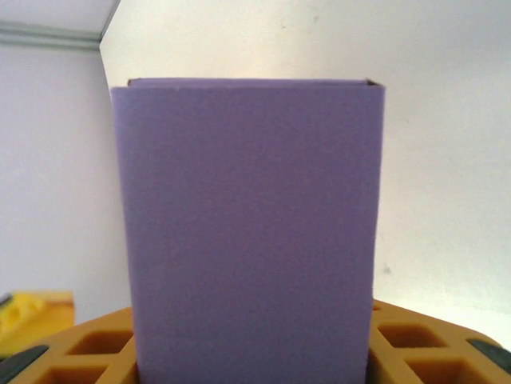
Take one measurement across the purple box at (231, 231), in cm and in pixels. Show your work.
Actual span: about 4.3 cm
Edges: (126, 231), (374, 231)
Span in pixels = 374 - 126 = 248 px
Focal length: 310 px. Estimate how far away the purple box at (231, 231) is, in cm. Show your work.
Depth = focal length * actual span / span in pixels = 310 * 4.3 / 248 = 5.4 cm
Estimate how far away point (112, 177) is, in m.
0.727
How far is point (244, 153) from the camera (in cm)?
5.1
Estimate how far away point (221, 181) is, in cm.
5.2
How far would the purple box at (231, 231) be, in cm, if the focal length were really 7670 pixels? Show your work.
Depth = focal length * actual span / span in pixels = 7670 * 4.3 / 248 = 133.0 cm
